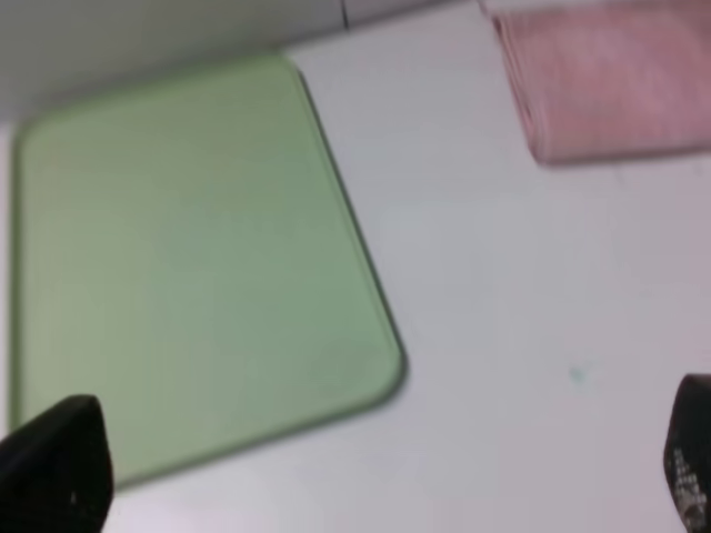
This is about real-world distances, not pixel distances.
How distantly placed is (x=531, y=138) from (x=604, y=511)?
0.929 ft

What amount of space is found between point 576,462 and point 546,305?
0.10 m

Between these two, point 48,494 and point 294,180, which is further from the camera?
point 294,180

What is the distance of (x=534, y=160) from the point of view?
52.0 cm

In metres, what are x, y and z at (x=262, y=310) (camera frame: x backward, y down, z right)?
(-0.468, 0.027, -0.069)

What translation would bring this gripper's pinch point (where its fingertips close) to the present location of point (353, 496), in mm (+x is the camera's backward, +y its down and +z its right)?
(-270, 101, -8)

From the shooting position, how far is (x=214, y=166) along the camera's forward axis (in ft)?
1.80

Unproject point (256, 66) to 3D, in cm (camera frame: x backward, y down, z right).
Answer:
(-61.1, -18.5, -9.5)

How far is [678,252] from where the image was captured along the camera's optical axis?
1.528ft

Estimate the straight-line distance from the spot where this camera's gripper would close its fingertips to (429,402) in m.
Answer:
0.30

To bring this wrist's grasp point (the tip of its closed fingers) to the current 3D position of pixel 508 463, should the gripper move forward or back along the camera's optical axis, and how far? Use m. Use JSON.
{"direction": "forward", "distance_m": 0.272}

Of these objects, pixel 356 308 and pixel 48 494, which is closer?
pixel 48 494

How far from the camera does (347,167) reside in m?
0.54

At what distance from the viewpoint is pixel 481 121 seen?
0.55 meters

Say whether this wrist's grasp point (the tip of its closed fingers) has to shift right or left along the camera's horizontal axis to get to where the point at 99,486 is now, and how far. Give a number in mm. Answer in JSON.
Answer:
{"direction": "left", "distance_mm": 39}

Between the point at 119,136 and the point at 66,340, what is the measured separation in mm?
196

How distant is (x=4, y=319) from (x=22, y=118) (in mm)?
225

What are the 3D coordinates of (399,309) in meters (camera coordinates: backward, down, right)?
(-0.460, 0.026, 0.026)

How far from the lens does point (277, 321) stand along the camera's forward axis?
0.46m

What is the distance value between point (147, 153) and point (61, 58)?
12.1 centimetres

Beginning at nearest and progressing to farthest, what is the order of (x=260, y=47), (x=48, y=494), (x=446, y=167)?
(x=48, y=494) < (x=446, y=167) < (x=260, y=47)

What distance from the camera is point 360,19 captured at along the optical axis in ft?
2.14

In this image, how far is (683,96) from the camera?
1.755 feet

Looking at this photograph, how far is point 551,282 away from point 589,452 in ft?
0.39

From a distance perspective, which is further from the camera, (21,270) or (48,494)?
(21,270)

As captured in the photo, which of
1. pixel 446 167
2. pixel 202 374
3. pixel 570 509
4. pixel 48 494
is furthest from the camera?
pixel 446 167

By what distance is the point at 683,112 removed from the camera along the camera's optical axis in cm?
52.6
